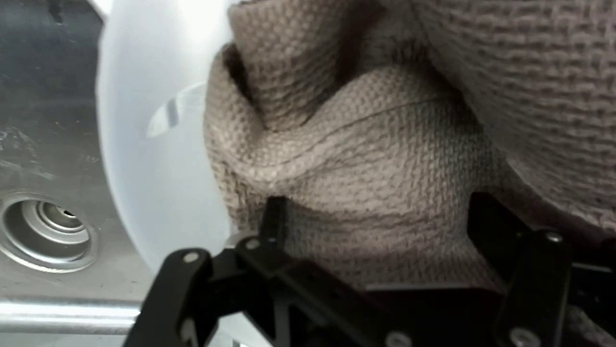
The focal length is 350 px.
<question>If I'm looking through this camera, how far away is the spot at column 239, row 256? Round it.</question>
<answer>0.11 m</answer>
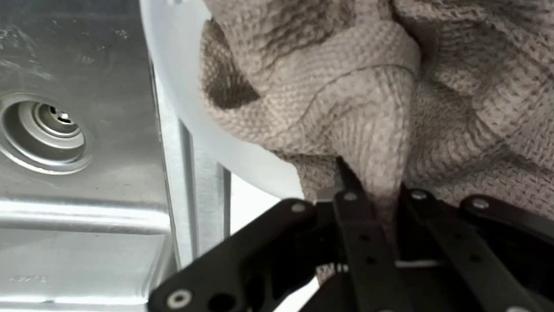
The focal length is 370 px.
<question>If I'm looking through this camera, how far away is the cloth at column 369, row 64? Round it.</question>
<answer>0.13 m</answer>
